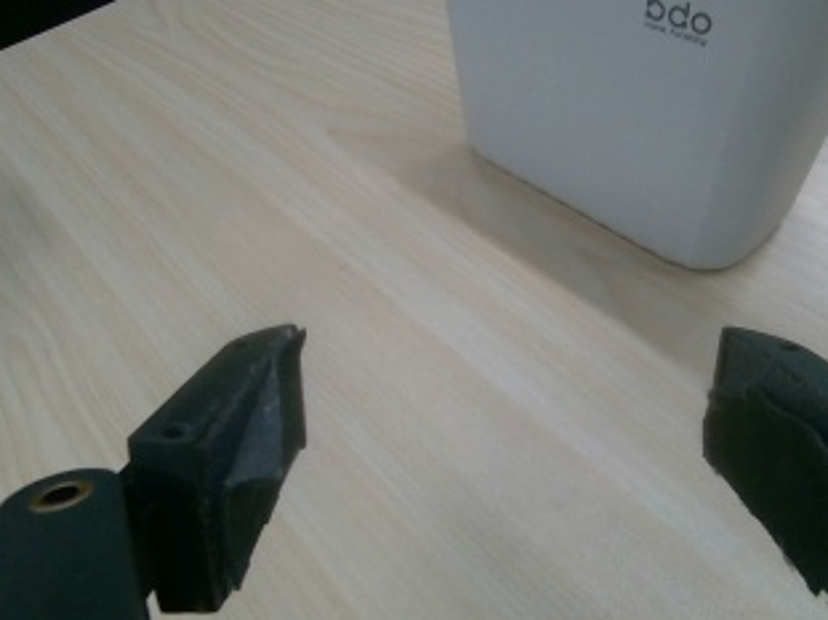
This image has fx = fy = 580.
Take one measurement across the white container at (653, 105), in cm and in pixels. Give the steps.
Real span: about 13.9 cm
Edges: (469, 134), (826, 134)
Span in the image = 826 - 469 = 357 px
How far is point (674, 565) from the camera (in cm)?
16.5
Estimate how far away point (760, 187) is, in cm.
18.8
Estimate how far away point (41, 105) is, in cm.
35.3
